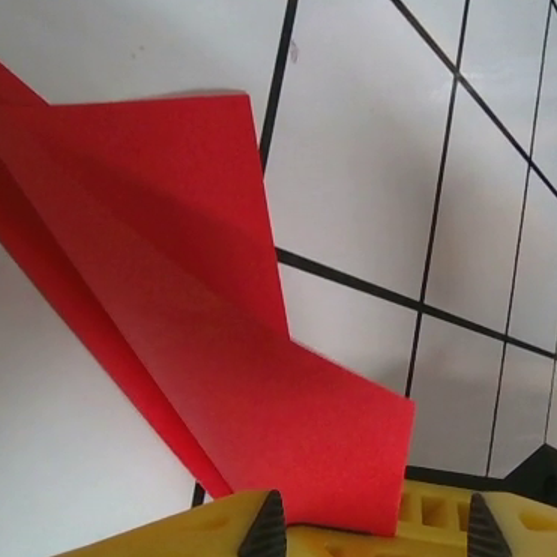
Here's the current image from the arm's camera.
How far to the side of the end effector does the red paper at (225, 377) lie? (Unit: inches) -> 1.2 left
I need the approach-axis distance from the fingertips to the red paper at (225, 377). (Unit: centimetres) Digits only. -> 3.7
